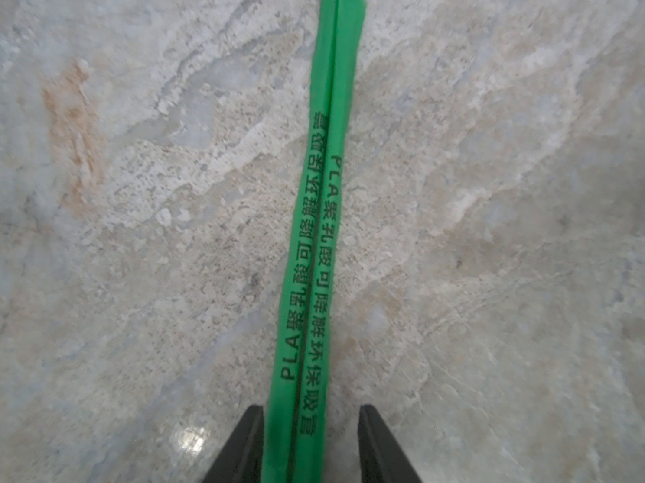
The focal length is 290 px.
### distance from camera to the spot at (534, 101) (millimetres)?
119 millimetres

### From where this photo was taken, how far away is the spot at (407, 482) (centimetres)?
6.3 centimetres

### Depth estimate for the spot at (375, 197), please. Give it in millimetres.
111 millimetres

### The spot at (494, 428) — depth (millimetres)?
103 millimetres

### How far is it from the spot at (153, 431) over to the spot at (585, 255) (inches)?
6.6 inches

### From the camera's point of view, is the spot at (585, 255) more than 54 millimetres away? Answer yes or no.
yes

